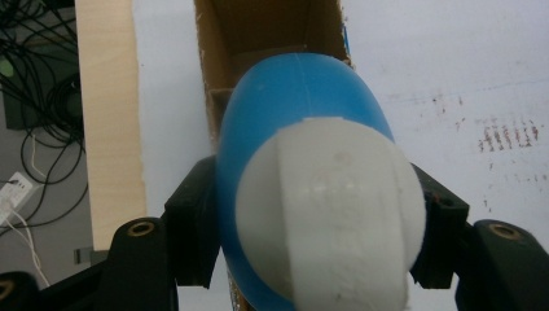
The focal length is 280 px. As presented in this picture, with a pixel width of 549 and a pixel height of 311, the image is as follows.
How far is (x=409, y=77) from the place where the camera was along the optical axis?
1.143ft

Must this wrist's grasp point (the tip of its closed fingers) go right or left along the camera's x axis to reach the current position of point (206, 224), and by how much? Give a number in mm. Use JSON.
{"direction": "left", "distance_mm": 28}

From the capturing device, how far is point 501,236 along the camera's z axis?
0.211ft

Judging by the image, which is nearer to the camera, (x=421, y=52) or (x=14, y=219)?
(x=421, y=52)

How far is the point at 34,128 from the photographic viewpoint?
41.15 inches

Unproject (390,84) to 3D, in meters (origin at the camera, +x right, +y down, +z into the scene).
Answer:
(0.144, -0.088, 0.349)

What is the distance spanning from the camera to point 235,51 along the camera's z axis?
340mm

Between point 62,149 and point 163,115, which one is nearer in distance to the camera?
point 163,115

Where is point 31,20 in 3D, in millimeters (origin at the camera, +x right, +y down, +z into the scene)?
(-905, -505, 1040)

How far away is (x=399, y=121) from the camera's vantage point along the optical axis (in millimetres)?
345

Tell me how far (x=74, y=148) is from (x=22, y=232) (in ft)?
1.20

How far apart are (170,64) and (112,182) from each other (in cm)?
17.4

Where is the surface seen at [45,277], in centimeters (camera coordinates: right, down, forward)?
(-84.0, 44.8, 102.3)

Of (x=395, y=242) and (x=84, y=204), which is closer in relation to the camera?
(x=395, y=242)

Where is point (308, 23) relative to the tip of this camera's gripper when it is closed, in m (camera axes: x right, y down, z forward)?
(0.027, -0.148, 0.185)

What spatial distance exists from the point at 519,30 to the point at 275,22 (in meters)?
0.31

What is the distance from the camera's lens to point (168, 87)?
0.36 m

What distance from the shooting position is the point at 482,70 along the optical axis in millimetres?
345

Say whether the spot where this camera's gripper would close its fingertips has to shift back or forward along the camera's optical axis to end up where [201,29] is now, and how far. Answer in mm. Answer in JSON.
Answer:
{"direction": "forward", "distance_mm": 83}

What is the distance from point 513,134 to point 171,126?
423 mm

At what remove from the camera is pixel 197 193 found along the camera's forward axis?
3.00 inches

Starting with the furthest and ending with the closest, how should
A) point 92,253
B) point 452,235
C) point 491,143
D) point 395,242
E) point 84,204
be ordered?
point 84,204, point 92,253, point 491,143, point 452,235, point 395,242

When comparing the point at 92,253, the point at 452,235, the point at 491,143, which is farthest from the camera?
the point at 92,253

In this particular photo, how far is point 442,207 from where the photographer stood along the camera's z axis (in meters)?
0.07

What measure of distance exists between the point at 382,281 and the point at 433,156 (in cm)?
34.0

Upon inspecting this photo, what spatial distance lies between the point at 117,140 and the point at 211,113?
25.1 centimetres

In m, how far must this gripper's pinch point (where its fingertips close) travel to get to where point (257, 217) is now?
0.06
